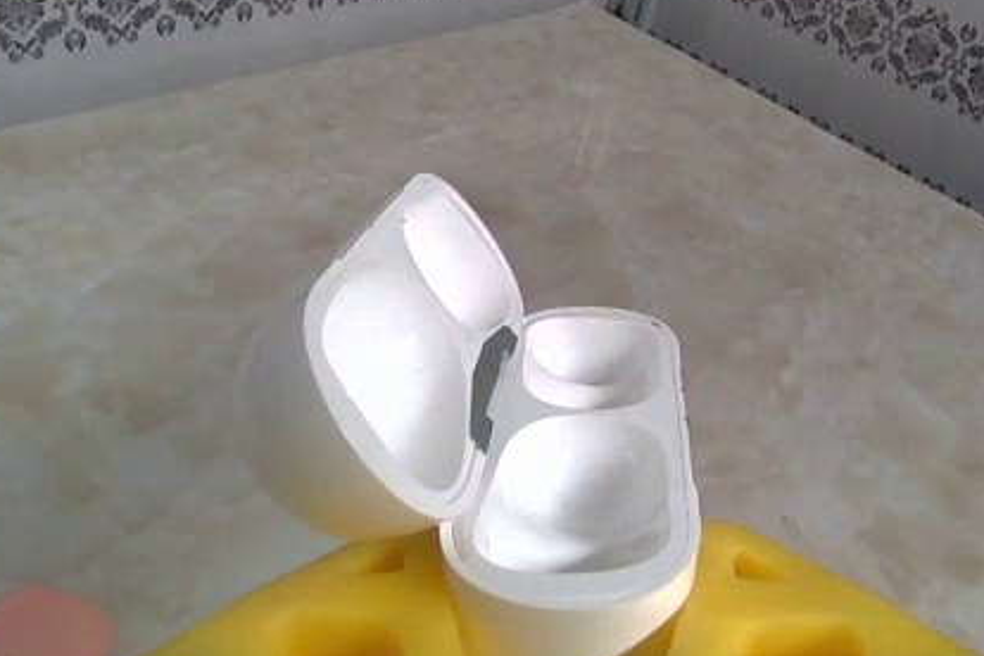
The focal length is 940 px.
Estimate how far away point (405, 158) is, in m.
0.626
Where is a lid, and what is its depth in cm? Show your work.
Location: (367, 383)
Opposite edges: (311, 289), (481, 465)
Size in the image = √((481 − 311)² + (465 − 289)²) = 245 px
True size ≈ 2.1 cm
Distance from the camera = focal length × true size / size in the image = 940 × 2.1 / 245 = 8.1 cm
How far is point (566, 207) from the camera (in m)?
0.614
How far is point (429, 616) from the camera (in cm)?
6.8
